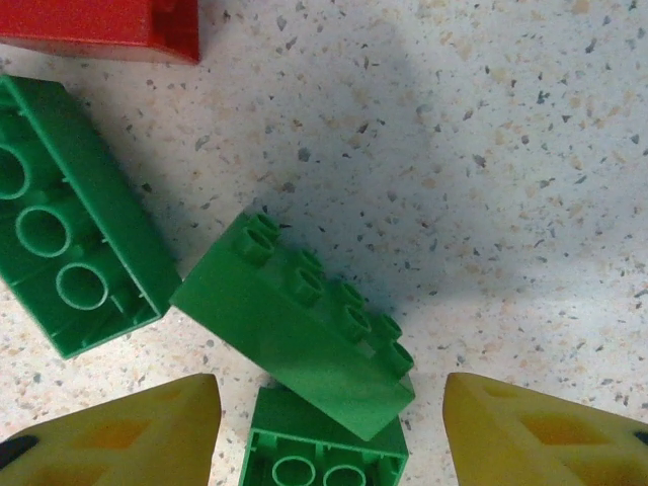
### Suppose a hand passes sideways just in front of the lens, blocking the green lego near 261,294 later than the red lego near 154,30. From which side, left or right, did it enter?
left

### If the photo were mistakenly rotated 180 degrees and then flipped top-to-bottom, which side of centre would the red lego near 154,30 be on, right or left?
right

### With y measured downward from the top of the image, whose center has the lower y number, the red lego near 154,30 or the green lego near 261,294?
the red lego

